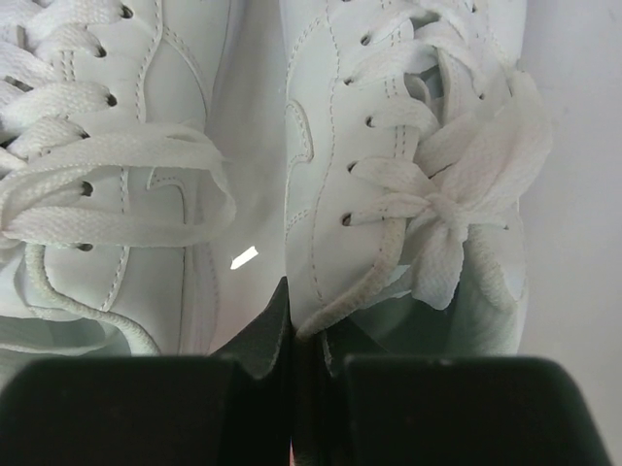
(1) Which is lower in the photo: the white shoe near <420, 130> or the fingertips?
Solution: the fingertips
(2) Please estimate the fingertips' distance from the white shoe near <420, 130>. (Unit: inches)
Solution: 3.0
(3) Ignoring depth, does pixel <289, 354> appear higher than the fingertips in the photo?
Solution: no
